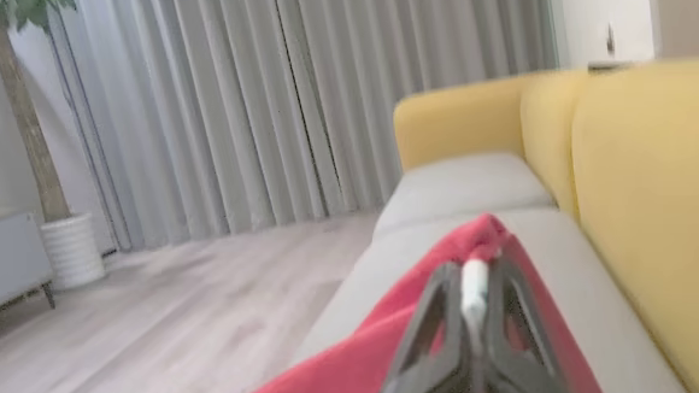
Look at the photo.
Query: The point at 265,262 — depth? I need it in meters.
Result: 3.040
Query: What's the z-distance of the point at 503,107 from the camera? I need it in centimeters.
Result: 266.6
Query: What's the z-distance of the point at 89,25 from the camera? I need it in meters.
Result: 3.845
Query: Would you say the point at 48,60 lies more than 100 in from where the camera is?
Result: yes
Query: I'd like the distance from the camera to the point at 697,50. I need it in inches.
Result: 52.5
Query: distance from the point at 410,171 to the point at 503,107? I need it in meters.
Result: 0.531
